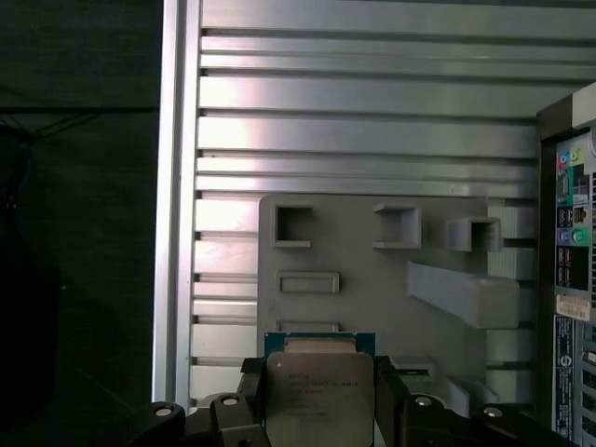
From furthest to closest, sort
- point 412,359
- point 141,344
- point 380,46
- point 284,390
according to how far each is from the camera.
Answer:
point 141,344 → point 380,46 → point 412,359 → point 284,390

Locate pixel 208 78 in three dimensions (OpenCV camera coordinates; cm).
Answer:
(-8.5, -14.4, 35.6)

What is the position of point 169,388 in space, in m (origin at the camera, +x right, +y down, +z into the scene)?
(-0.120, 0.154, 0.349)

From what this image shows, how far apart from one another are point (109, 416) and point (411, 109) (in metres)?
1.303

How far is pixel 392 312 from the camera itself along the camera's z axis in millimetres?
345

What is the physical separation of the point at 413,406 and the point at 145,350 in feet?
4.076

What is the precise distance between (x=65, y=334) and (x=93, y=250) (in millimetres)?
286

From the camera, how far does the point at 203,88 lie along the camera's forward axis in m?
0.356

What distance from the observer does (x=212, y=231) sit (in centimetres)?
35.4

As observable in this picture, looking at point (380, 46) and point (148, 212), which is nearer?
point (380, 46)

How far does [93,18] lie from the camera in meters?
1.221

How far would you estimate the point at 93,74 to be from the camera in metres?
1.214

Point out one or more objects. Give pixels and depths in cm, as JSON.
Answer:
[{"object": "cpu", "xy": [316, 399], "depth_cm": 14.4}]

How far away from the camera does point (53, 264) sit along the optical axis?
1.196m

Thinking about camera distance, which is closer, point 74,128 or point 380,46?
point 380,46

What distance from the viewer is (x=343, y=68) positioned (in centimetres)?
35.8

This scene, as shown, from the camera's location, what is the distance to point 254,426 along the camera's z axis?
0.093 meters

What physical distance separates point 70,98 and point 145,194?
0.408 metres
